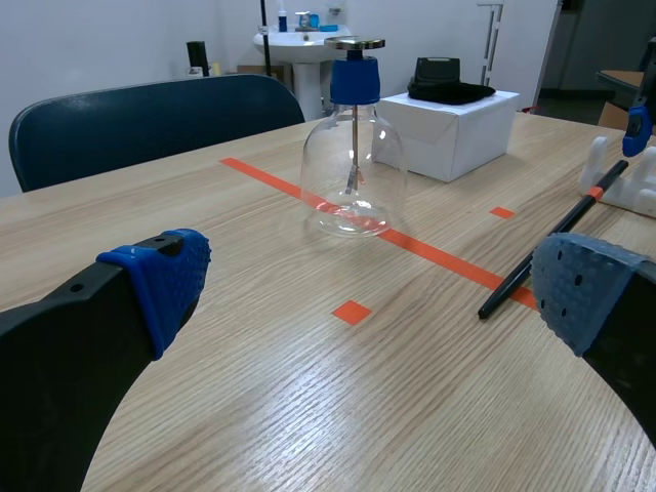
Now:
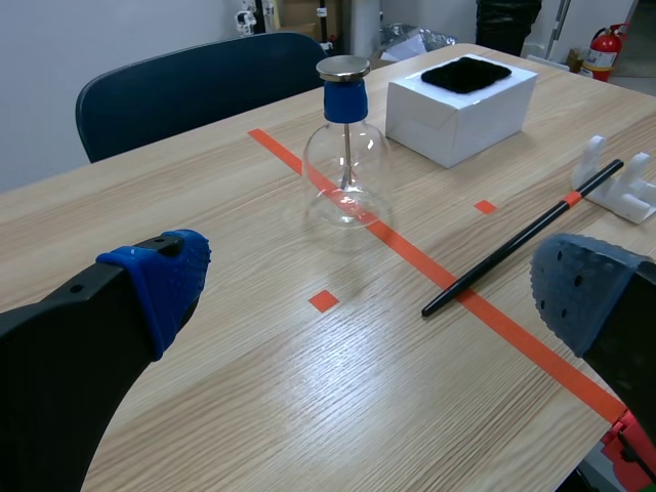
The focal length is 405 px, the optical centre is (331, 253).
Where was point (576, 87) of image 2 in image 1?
[540, 123]
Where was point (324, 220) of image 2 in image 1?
[328, 232]
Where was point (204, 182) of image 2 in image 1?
[173, 204]
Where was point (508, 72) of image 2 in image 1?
[493, 91]
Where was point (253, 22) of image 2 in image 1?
hidden
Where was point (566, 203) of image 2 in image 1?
[591, 197]
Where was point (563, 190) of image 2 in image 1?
[572, 195]
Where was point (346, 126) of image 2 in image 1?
[355, 110]
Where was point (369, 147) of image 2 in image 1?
[381, 137]
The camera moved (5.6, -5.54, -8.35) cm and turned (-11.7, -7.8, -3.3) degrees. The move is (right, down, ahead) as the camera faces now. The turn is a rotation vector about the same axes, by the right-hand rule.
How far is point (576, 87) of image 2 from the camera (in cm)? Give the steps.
Match in image 1: (540, 123)
Lens distortion: small
Without the rotation = (540, 123) rotated by (11.7, 7.8, 3.3) degrees = (653, 23)
Disparity in x = 653 - 576 = 77 px
Pixels from centre = 653 - 331 = 322 px
Depth = (focal length * move right - pixels from centre * move ahead) / disparity = (405 * 5.6 - 322 * (-8.35)) / 77 = (2268 - (-2688.7)) / 77 = 4956.7 / 77 = 64.4 cm
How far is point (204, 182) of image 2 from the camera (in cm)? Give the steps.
Match in image 1: (173, 204)
Lens distortion: small
Without the rotation = (173, 204) rotated by (11.7, 7.8, 3.3) degrees = (233, 113)
Disparity in y = 113 - 182 = -69 px
Pixels from centre = 113 - 253 = -140 px
Depth = (focal length * move down - pixels from centre * move ahead) / disparity = (405 * (-5.54) - (-140) * (-8.35)) / (-69) = (-2243.7 - 1169) / (-69) = -3412.7 / (-69) = 49.5 cm
